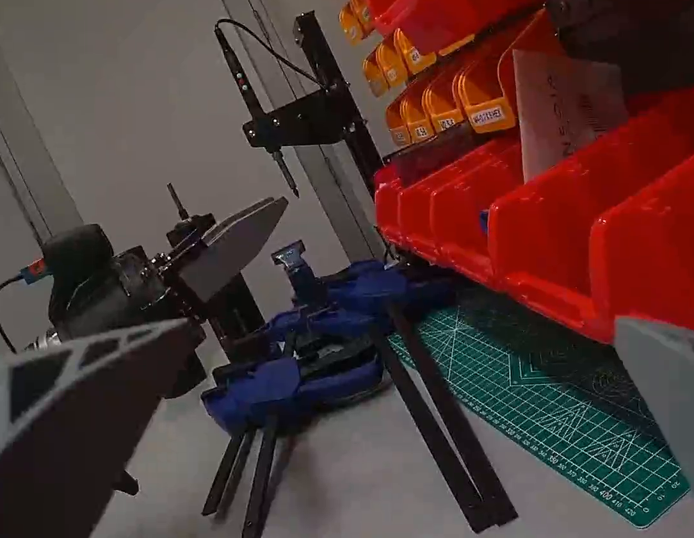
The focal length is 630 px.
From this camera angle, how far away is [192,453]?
64.0cm

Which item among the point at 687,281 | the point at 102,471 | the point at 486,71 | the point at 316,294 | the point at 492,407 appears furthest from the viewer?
the point at 316,294

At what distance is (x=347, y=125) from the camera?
741 millimetres

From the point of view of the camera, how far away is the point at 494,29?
52.6 cm

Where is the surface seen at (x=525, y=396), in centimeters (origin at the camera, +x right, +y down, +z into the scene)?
(12.4, 9.3, 44.5)

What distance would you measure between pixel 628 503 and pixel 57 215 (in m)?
2.376

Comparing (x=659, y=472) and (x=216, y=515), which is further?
(x=216, y=515)

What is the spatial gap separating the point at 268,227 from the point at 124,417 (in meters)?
0.425

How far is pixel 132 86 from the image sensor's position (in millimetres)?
2305

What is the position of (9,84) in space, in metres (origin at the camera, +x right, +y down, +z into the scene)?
(-1.265, -0.656, 2.231)

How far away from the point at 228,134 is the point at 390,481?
6.972 ft

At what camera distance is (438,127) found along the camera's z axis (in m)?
0.638

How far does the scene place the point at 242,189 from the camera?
2.436 m

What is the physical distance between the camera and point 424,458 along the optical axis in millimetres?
438

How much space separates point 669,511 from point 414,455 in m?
0.193

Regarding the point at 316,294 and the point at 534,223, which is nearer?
the point at 534,223

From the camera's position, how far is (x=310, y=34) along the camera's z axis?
731 mm

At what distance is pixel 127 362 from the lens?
9.6 cm

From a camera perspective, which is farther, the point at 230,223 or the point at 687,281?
the point at 230,223

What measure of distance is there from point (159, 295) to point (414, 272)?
1.137 feet

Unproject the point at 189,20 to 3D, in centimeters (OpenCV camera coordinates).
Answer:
(-62.3, -93.9, 231.1)

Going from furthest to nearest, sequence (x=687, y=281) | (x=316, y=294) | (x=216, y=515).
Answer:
(x=316, y=294) → (x=216, y=515) → (x=687, y=281)

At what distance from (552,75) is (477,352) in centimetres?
27.3
